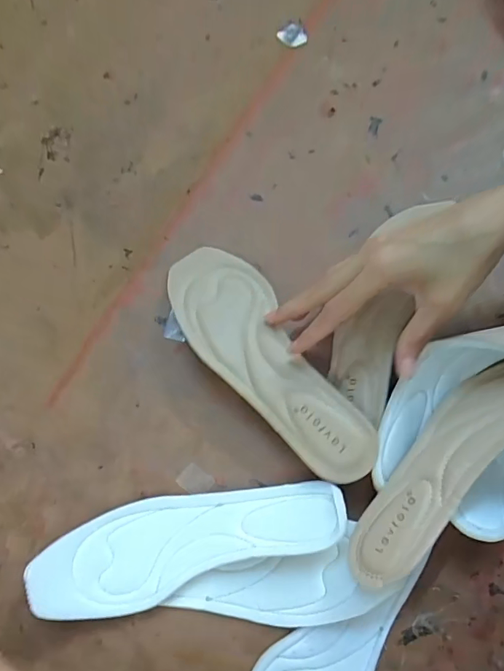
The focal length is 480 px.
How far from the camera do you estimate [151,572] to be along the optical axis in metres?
0.335

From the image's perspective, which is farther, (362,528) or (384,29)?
(384,29)

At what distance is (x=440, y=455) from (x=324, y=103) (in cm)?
35.1

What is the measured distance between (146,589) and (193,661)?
0.067 m

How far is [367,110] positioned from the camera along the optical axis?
0.511 meters

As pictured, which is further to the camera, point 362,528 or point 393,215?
point 393,215

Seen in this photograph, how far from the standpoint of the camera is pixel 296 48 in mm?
548

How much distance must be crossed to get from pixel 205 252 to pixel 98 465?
0.205 meters

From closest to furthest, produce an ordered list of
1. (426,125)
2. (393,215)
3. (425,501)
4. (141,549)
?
(425,501), (141,549), (393,215), (426,125)

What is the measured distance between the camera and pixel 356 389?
37.3 centimetres

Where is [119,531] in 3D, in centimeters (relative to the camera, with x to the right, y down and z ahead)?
(-10.3, 15.5, 34.9)

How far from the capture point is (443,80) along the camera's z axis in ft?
1.707

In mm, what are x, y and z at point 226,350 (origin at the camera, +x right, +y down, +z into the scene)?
(-20, 18, 382)

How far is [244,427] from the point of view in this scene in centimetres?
38.9

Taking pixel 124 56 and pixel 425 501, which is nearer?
pixel 425 501

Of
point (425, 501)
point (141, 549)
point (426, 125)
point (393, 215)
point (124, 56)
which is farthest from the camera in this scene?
point (124, 56)

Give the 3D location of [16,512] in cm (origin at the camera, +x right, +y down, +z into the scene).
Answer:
(-19.0, 14.6, 36.7)

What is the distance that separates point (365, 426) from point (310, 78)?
0.350 m

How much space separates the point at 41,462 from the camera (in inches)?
15.15

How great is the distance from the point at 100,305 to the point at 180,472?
0.170 metres

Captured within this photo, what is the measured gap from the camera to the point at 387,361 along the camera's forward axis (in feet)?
1.174

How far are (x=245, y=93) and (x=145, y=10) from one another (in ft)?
0.468

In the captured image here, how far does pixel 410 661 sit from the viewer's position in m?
0.308
